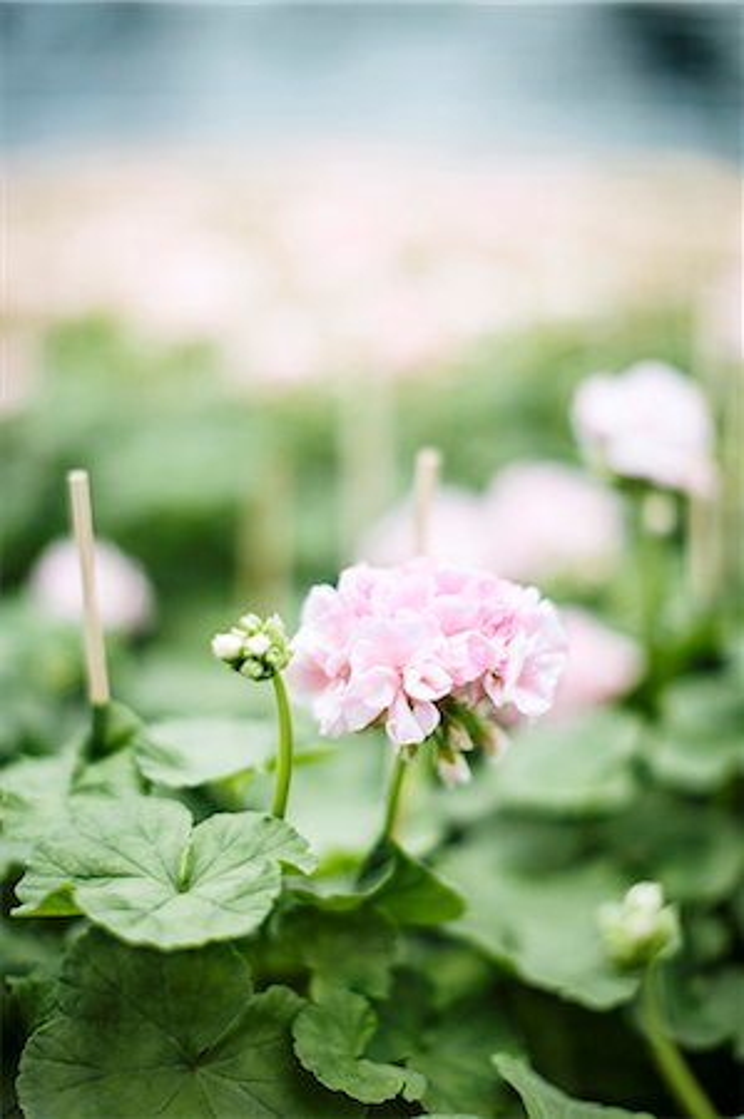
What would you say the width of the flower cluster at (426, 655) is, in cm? 8.0
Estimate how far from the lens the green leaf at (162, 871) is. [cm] 68.6
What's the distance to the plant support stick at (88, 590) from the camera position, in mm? 777
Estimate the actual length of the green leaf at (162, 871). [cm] 8.4
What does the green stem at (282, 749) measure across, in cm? 0.4
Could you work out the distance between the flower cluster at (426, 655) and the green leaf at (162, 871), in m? 0.101
